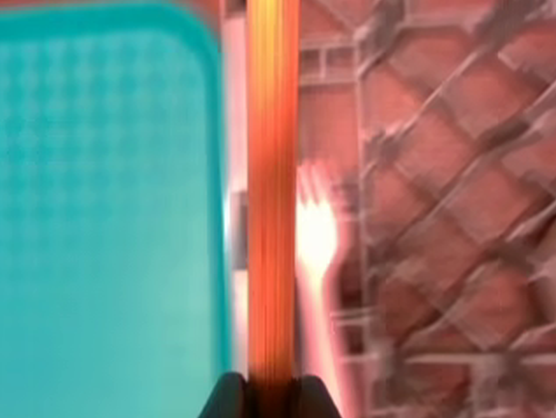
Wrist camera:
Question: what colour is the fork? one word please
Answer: pink

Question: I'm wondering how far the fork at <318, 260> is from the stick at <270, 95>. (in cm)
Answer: About 18.7 cm

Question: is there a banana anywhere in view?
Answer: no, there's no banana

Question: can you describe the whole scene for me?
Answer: a long orange stick-like object runs down the middle of the view, very close to the camera, with dark gripper tips at the bottom edge. to the left is a teal tray-like item with rounded corners, and a pale pink fork lies just right of the stick. the right side shows a blurry lattice or mesh over a reddish-brown surface.

